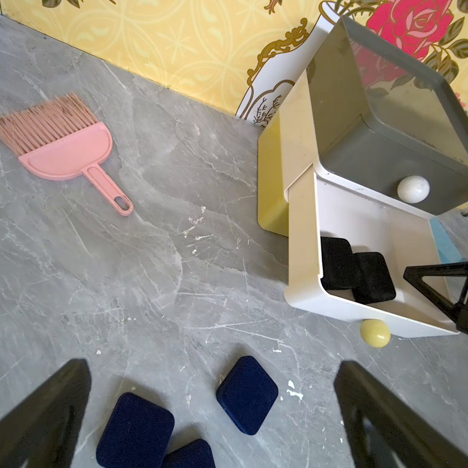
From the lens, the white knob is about 11.6 in away.
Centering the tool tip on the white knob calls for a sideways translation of 9.1 in to the right.
